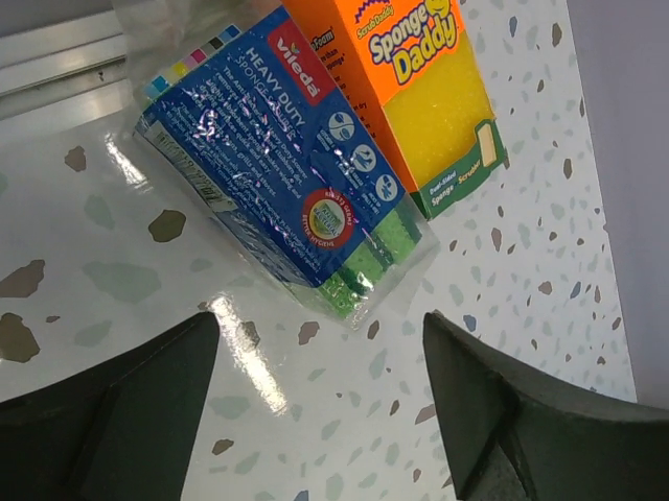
Operator: Is the surface at <523, 99> at less than 800 millimetres from the camera? True or false?
Robot: true
Operator: Which one is less deep in the scene, the surface at <244, 96> or the surface at <569, 270>? Tell me briefly.
Robot: The surface at <244, 96> is closer to the camera.
Operator: Tell me if the surface at <269, 154> is beyond 99 millimetres from the camera. True or false?
Robot: true
Operator: I need to know: is the surface at <155, 392> nearer the camera than the surface at <601, 280> is? True or false?
Robot: true
Operator: Measure the straight-line distance from the surface at <601, 280> to the surface at <155, 392>. Give it in mm. Tell me briefly.
Robot: My estimate is 465 millimetres.
Operator: how far is the surface at <523, 99> from the surface at <569, 270> in real life
Give it in mm. Tell me briefly.
Robot: It's about 174 millimetres.
